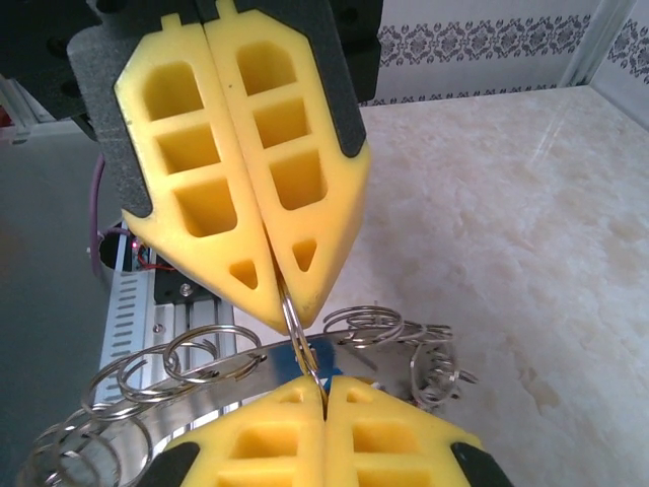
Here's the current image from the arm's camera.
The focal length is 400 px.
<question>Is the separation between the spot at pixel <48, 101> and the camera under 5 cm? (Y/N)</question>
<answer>N</answer>
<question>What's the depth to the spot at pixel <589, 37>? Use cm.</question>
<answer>about 75.7 cm</answer>
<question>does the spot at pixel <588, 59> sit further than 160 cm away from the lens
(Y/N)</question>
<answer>N</answer>
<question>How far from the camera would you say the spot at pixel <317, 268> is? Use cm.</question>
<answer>about 8.0 cm</answer>
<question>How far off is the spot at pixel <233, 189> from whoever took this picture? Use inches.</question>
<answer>about 3.1 in</answer>
